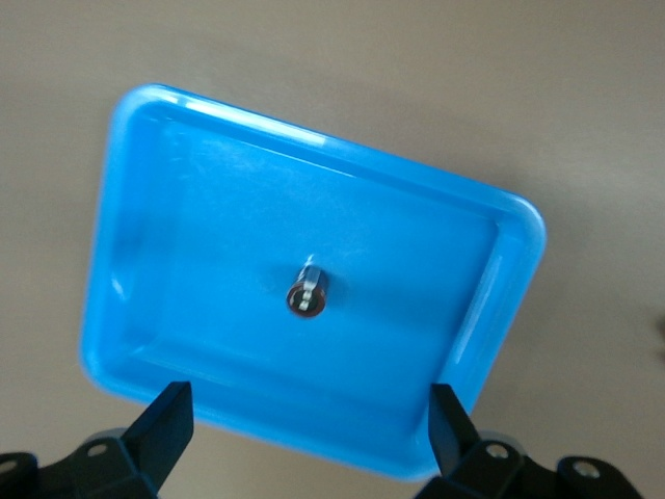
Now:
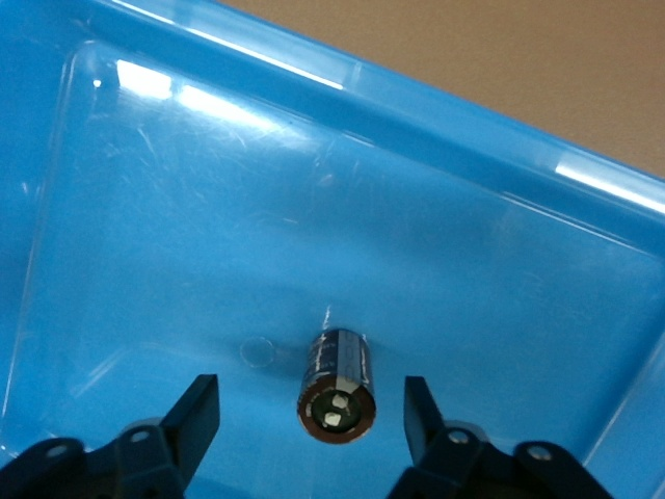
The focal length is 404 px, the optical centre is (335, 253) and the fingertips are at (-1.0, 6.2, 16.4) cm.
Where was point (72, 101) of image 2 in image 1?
[162, 152]
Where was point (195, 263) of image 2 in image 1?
[230, 234]
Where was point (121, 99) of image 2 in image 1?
[187, 149]
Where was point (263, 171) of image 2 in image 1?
[264, 182]
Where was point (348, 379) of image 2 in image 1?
[310, 284]
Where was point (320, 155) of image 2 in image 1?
[293, 173]
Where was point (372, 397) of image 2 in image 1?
[322, 292]
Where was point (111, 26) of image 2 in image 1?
[180, 116]
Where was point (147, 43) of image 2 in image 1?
[200, 123]
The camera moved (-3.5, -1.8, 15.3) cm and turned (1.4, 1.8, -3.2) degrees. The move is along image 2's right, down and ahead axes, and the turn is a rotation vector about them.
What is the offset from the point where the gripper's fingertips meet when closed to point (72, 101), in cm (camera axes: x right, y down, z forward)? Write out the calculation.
Same point in image 1: (162, 152)
Lens distortion: small
Without the rotation = (162, 152) rotated by (-1.4, -1.8, 3.2) degrees = (154, 151)
Parallax in x = 154 - 72 = 82 px
Pixels from centre = 154 - 335 = -181 px
Depth = (focal length * move right - pixels from centre * move ahead) / parallax = (404 * (-3.5) - (-181) * 15.3) / 82 = (-1414 - (-2769.3)) / 82 = 1355.3 / 82 = 16.5 cm
Right of the camera: about -10.9 cm
Down from the camera: about -6.3 cm
Offset = (right, down, depth) - fingertips = (-10.9, -6.3, 16.5) - (-1.0, 6.2, 16.4) = (-9.9, -12.5, 0.1) cm
Would the fingertips close on that exact spot? no
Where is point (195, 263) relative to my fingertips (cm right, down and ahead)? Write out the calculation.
Same point in image 1: (230, 234)
Lens distortion: small, but the shift is too small to rely on once the turn is undone
Depth by eye: about 18.3 cm
Right of the camera = (x - centre x) * depth / focal length = (195 - 335) * 18.3 / 404 = -6.3 cm
Down from the camera = (y - centre y) * depth / focal length = (263 - 253) * 18.3 / 404 = 0.5 cm
Offset = (right, down, depth) - fingertips = (-6.3, 0.5, 18.3) - (-1.0, 6.2, 16.4) = (-5.3, -5.7, 1.9) cm
Would the fingertips close on that exact spot? no
